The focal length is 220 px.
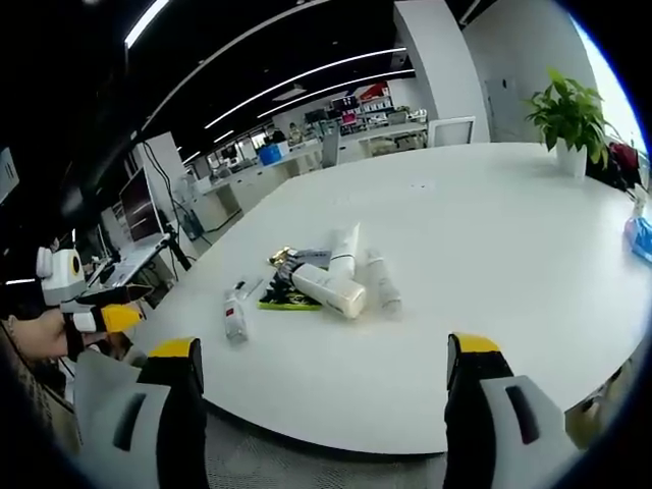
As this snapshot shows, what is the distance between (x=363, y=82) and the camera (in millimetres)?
4721

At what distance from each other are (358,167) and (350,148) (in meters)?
1.45

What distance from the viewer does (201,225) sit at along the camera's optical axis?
3.63 meters

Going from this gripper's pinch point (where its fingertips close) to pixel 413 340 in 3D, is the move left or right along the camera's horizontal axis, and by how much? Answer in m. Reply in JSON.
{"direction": "right", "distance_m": 0.088}

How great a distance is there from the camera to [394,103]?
191.38 inches

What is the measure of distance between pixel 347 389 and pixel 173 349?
17.6cm

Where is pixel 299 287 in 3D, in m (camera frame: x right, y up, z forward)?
(-0.038, -0.067, 0.323)

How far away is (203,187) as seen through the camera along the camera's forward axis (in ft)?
10.63

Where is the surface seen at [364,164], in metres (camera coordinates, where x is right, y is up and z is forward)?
(0.196, 0.387, 0.983)

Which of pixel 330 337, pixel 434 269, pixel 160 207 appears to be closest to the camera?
pixel 330 337

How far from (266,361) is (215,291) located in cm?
25.8

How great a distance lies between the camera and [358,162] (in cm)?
105.9

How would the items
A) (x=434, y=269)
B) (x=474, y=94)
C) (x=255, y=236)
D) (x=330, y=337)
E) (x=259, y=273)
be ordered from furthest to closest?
(x=474, y=94) → (x=255, y=236) → (x=259, y=273) → (x=434, y=269) → (x=330, y=337)

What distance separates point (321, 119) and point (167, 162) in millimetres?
3972

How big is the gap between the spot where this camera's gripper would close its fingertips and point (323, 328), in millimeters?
152

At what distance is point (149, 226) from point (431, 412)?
2.708 ft

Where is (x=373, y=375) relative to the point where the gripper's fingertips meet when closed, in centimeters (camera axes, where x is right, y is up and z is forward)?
(4.0, -8.2, 6.2)

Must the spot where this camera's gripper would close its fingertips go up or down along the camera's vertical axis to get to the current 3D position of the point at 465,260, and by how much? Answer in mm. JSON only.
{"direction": "up", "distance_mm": 31}

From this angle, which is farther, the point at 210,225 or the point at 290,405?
the point at 210,225

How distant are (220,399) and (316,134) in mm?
6046

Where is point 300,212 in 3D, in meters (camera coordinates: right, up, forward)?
(-0.075, 0.100, 0.672)

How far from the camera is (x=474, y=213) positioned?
0.36 m

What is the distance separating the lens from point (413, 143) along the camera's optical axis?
3.42 meters

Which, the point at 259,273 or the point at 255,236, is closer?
the point at 259,273

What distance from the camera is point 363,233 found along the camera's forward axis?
439 millimetres

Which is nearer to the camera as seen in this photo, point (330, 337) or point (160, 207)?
point (330, 337)

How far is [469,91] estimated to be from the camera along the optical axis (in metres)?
1.60
